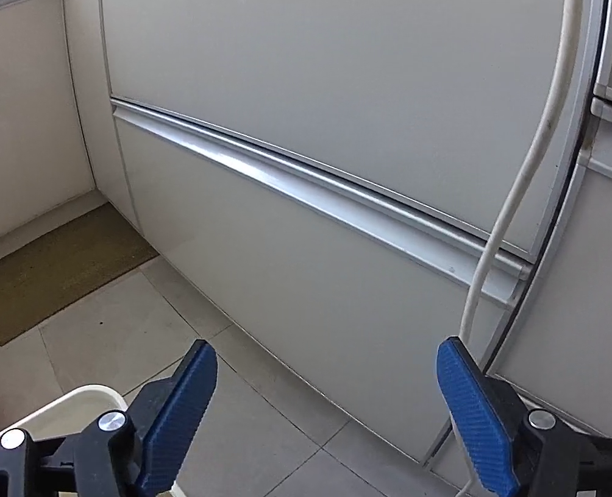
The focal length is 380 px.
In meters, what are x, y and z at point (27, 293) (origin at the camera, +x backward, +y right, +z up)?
(-0.768, -0.718, -0.112)

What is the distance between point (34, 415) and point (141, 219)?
1.828 ft

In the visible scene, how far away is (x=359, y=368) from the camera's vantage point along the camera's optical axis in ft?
1.288

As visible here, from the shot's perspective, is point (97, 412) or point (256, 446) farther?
point (256, 446)

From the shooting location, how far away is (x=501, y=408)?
0.073 m

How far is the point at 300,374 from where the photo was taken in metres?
0.514

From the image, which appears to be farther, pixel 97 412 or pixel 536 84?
pixel 97 412

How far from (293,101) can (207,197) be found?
220 millimetres

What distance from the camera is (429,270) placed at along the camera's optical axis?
26.1cm

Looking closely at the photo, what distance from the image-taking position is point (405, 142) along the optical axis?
23.3cm

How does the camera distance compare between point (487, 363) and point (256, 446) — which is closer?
point (487, 363)

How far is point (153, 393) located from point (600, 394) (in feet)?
0.892

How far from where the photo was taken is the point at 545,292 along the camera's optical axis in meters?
0.198

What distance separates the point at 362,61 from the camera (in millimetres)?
225

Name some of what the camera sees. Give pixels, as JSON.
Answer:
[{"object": "white cable", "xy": [530, 165]}]

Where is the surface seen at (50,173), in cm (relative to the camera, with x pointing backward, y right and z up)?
(-89.1, -74.0, 21.6)

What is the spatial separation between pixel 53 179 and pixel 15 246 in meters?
0.242

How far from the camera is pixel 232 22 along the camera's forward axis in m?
0.296
